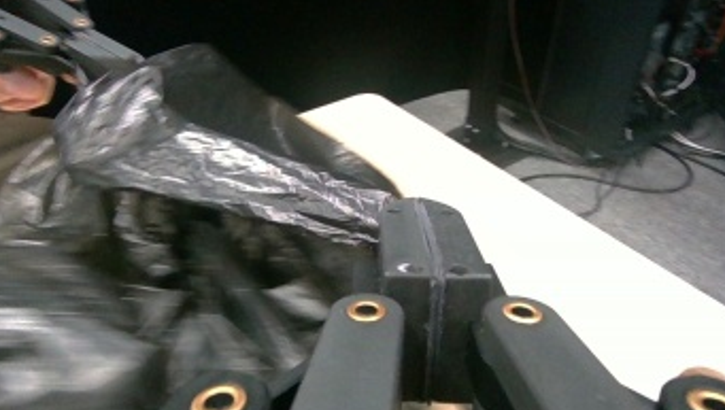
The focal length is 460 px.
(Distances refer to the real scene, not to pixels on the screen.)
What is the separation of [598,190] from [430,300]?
168.7cm

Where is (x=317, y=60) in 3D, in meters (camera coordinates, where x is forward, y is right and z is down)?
(1.306, -0.125, -0.409)

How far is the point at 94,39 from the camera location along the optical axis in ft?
0.822

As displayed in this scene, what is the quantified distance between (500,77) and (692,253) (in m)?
0.794

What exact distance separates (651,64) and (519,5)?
1.571ft

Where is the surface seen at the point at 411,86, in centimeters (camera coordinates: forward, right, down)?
(153.2, 16.4, -39.6)

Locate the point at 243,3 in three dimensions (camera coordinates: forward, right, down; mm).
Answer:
(1116, -287, -490)

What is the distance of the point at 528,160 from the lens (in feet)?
5.590

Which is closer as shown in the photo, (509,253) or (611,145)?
(509,253)

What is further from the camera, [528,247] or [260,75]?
[260,75]

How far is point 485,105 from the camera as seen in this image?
1.593 m

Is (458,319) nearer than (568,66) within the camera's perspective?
Yes

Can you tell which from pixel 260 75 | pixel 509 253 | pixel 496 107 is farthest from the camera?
pixel 496 107

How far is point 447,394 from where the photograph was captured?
0.081 m

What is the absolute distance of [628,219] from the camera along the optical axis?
56.84 inches

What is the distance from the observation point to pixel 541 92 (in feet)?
5.178

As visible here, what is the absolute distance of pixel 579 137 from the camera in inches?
62.41

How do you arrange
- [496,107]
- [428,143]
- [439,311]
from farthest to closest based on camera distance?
1. [496,107]
2. [428,143]
3. [439,311]

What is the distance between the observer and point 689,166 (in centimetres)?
163.0

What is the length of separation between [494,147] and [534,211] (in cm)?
128.5

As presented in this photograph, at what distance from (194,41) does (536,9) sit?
1023 mm

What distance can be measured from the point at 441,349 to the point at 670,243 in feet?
5.143

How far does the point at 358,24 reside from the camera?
1312 mm
